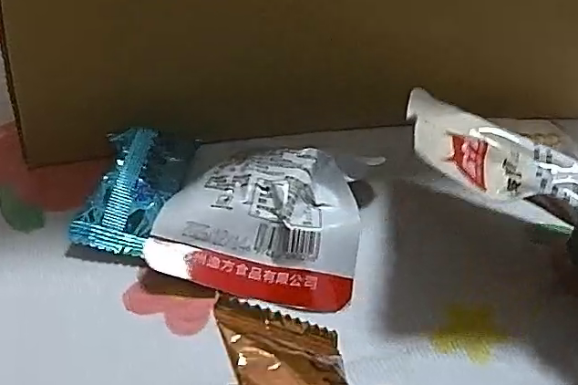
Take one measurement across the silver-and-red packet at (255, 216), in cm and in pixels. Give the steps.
Real size: about 6.3 cm
Endpoints: (171, 197), (358, 241)
Size in the image = sqrt((358 - 171)^2 + (241 - 197)^2) = 192 px
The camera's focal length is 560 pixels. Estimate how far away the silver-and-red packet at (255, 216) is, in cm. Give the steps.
Distance from the camera = focal length * real size / size in the image = 560 * 6.3 / 192 = 18.4 cm
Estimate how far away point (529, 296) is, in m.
0.191
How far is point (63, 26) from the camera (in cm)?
16.8
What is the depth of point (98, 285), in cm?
17.0
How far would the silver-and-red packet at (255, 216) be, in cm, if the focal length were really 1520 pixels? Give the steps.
Distance from the camera = focal length * real size / size in the image = 1520 * 6.3 / 192 = 49.9 cm
